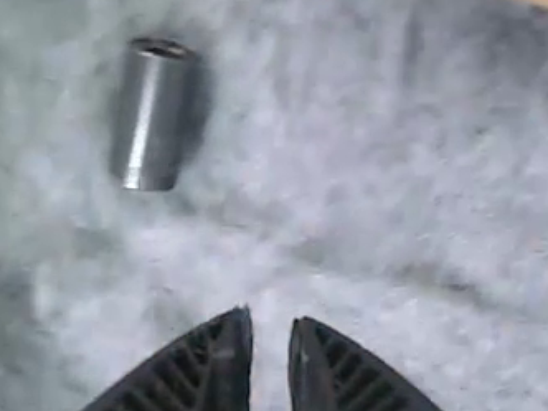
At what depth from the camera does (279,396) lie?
214 millimetres

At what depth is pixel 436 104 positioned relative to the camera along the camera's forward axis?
0.184 metres

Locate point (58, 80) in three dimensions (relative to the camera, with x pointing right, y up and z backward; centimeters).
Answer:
(-5.4, 3.1, -19.2)

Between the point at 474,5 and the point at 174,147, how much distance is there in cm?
8.1

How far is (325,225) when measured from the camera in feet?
0.645

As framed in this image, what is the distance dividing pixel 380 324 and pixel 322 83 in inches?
2.69

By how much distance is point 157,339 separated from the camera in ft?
0.695

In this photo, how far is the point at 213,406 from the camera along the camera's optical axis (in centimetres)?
11.4

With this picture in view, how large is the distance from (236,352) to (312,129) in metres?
0.086

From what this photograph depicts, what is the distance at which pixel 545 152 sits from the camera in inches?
7.24

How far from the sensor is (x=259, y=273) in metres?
0.203

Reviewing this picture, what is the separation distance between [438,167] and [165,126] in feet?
0.228

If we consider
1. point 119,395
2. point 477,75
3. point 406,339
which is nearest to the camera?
point 119,395

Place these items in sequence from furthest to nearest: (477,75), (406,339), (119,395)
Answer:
(406,339) > (477,75) > (119,395)

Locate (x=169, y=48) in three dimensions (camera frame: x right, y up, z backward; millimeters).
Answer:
(-25, 38, -184)

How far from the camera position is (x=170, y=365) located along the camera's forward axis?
114mm

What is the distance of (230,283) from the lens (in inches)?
8.06

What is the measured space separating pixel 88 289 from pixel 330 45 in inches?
3.70

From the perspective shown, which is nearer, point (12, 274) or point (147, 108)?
point (147, 108)

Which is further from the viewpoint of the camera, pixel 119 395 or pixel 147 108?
pixel 147 108

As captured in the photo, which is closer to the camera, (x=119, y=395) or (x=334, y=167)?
(x=119, y=395)

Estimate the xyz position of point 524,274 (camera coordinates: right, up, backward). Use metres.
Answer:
(0.067, -0.019, -0.195)
